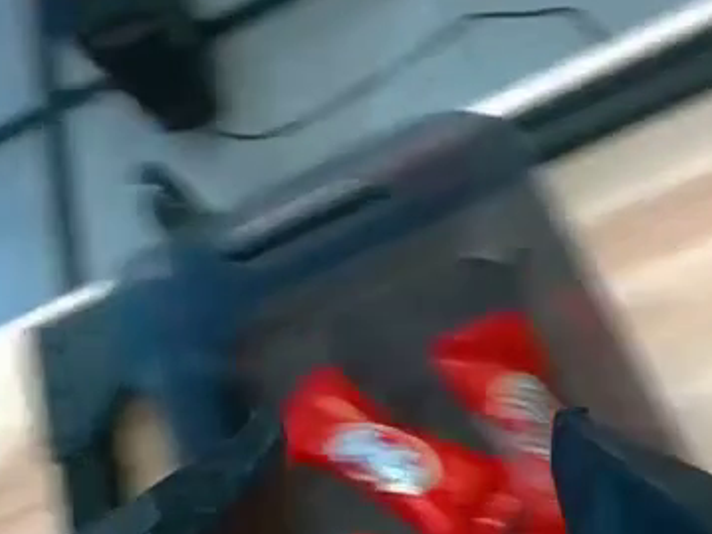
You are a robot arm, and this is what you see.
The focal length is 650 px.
[INFO] gripper move toward the red candy bar at (x=427, y=477): Right by 1.1 cm, down by 6.7 cm and forward by 9.0 cm
